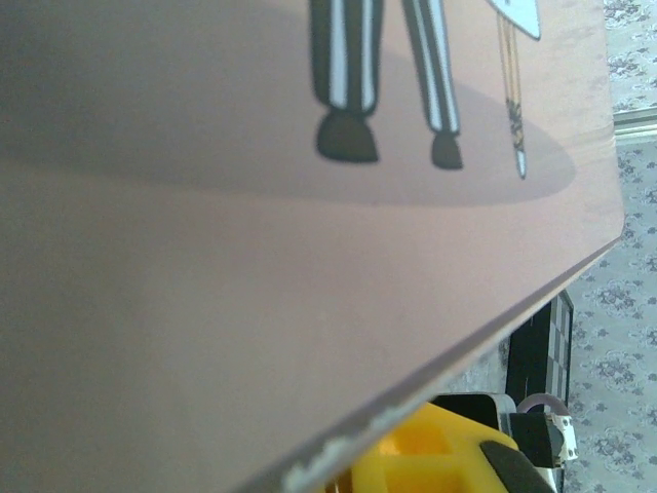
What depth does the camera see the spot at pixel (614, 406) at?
61.2 centimetres

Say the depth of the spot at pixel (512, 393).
44.4 centimetres

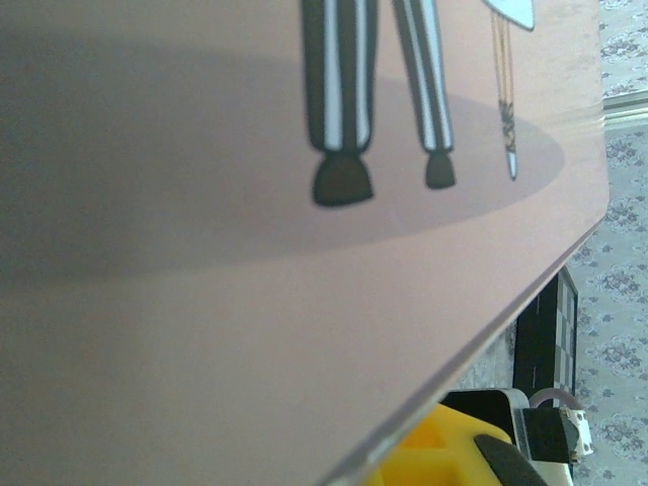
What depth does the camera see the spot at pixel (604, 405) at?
60.6 centimetres

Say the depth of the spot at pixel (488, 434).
6.2 centimetres

